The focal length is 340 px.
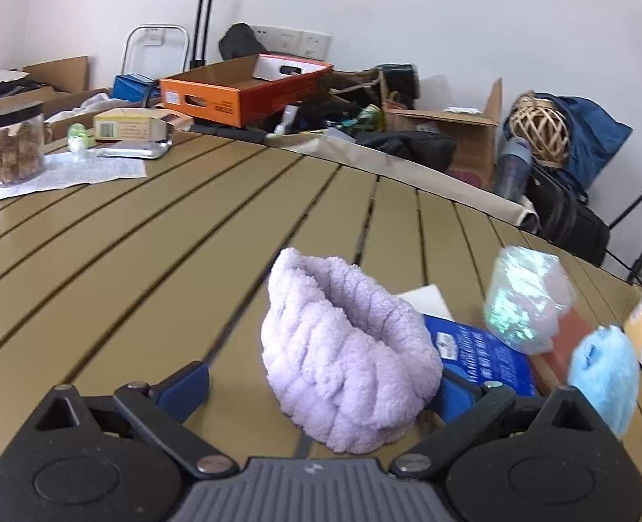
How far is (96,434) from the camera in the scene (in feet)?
0.189

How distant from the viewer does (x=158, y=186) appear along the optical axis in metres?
0.326

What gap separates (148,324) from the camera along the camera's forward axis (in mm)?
173

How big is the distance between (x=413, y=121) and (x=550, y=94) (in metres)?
0.524

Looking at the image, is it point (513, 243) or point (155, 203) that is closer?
point (155, 203)

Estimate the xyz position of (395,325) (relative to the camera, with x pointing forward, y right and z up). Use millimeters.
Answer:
(142, 32, -27)

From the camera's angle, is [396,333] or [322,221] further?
[322,221]

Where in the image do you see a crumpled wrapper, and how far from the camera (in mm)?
[527,304], 173 mm

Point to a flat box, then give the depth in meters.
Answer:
(486,354), 0.170 meters

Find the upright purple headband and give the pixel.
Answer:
(344, 359)

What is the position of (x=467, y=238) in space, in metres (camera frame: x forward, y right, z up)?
(0.380, 0.175, 0.029)

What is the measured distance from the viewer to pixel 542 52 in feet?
2.364

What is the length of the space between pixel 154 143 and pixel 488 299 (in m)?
0.453

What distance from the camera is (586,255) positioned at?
0.621 metres

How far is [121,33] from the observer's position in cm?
91.5

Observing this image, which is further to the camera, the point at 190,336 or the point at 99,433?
the point at 190,336

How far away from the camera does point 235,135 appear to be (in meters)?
0.554

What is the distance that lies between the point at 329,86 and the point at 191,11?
2.122ft

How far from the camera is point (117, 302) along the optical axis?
7.09 inches

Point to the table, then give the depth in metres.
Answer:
(145, 250), 0.229 metres

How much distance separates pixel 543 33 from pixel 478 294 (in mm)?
995
